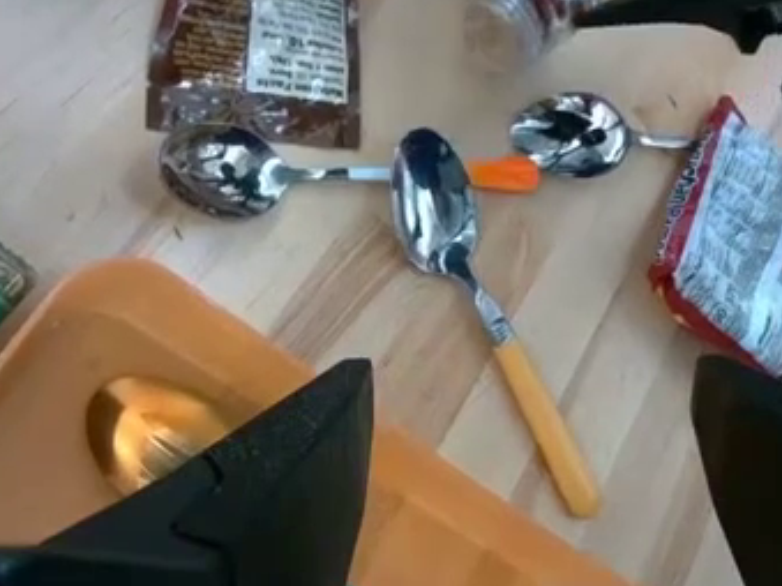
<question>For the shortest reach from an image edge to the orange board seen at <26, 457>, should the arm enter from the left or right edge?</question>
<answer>Left.</answer>
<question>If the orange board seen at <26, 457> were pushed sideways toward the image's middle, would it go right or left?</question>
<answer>Right.</answer>
